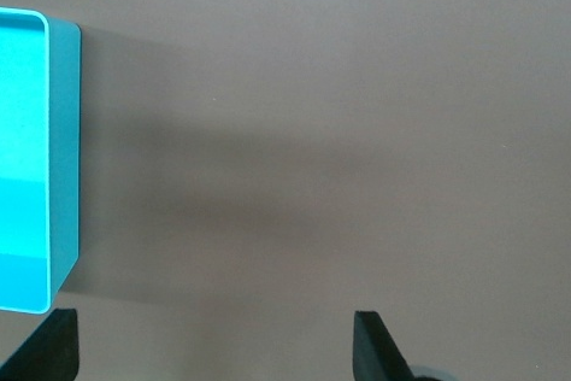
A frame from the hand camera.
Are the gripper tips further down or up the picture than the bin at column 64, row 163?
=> down
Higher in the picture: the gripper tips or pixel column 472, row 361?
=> the gripper tips
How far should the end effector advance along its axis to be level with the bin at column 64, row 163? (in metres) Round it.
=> 0.36 metres
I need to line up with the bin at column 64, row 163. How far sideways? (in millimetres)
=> left 194 millimetres
